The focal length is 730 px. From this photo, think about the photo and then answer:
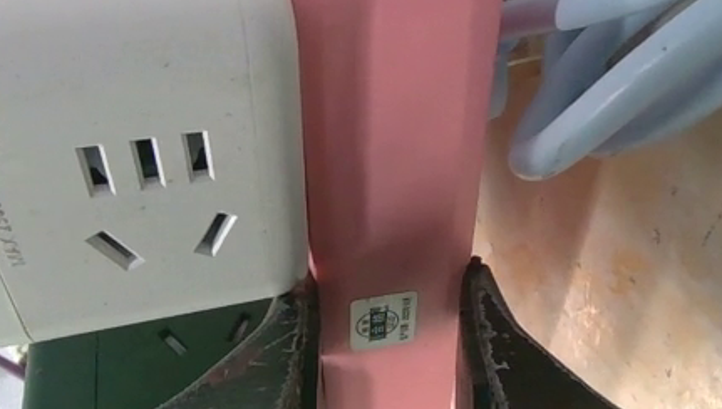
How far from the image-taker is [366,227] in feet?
0.400

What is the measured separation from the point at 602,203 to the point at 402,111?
0.249 feet

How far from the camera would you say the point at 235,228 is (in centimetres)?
10.8

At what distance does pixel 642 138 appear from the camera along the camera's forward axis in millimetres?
131

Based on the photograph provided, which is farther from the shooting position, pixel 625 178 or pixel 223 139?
pixel 625 178

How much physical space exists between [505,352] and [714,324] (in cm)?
6.4

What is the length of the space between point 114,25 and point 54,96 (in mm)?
11

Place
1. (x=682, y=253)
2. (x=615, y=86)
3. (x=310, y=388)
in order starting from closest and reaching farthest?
(x=310, y=388)
(x=615, y=86)
(x=682, y=253)

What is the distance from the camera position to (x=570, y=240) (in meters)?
0.181

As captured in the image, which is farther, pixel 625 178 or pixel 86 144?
pixel 625 178

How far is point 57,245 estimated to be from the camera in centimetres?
10.3

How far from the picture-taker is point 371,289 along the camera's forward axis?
5.16 inches

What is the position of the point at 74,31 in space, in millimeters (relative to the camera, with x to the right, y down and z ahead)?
(-33, -20, 87)

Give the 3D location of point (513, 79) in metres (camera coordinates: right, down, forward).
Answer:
(0.041, -0.033, 0.191)

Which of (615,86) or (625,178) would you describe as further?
(625,178)

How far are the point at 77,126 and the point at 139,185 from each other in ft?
0.038

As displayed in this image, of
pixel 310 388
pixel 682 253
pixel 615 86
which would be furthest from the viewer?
pixel 682 253

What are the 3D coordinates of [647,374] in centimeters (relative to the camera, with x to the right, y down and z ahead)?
(6.5, 3.9, 16.1)

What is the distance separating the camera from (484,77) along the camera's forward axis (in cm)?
11.0

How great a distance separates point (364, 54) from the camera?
103 mm

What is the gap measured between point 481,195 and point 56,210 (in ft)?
0.480

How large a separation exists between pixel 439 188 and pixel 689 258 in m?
0.059

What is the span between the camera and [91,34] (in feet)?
0.286
